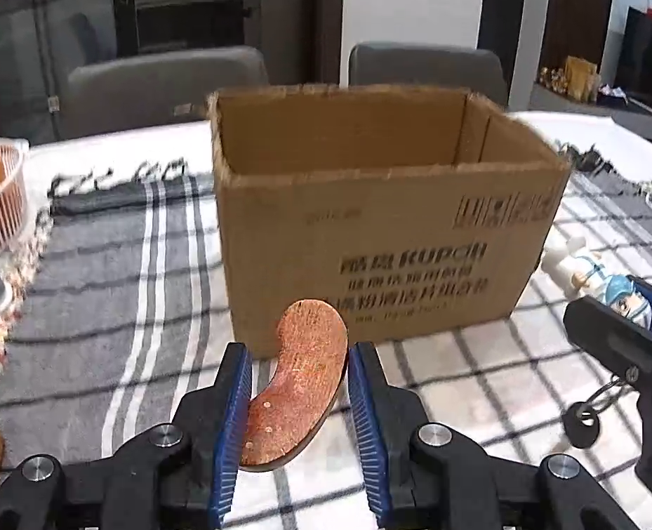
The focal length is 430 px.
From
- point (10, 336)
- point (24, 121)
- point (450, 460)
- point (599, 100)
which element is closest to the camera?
point (450, 460)

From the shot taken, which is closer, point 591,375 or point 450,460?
point 450,460

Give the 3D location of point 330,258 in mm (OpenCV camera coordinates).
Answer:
(2, -4, 251)

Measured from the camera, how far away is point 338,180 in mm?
217

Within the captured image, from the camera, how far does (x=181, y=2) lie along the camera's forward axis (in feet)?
8.907

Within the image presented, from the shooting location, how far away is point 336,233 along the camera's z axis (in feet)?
0.784

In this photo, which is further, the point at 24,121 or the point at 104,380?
the point at 24,121

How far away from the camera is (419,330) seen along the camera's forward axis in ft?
1.061

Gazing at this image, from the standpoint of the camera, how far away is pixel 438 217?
0.816ft

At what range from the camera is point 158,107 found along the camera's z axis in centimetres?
64.9

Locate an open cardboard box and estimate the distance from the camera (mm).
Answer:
(375,220), 239 mm

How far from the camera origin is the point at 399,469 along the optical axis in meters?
0.075

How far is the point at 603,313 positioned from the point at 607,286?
15mm

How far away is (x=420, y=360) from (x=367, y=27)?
4.664ft

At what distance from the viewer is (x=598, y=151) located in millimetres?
678

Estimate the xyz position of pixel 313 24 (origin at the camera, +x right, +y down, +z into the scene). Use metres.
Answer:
(-0.037, -0.899, 1.445)

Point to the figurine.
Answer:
(600, 283)

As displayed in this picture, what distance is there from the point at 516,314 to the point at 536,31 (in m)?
2.931

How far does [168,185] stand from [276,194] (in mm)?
333
